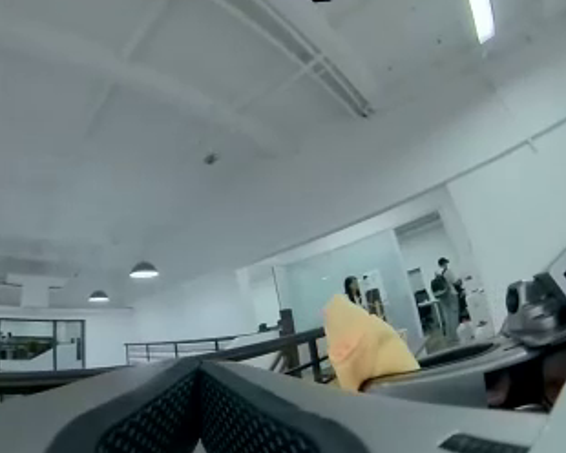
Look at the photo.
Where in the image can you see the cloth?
(x=366, y=347)

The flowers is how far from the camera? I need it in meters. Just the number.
not in frame

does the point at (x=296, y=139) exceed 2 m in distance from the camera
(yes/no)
yes

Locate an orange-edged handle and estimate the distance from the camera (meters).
not in view

